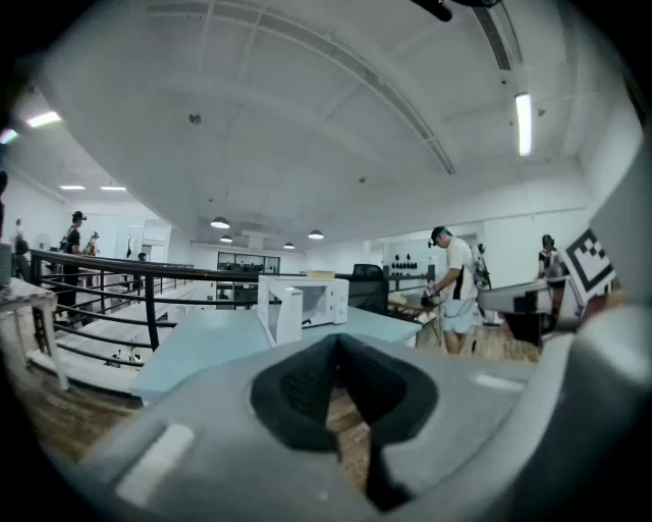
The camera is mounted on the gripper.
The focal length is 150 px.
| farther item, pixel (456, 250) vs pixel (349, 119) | Pixel (349, 119) |
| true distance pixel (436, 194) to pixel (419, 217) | 0.75 meters |
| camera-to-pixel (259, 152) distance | 2.68 meters |
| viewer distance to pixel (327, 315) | 0.88 meters |
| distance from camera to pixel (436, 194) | 3.27 meters |
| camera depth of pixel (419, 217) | 3.60 meters |
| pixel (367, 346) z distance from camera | 0.09 meters |
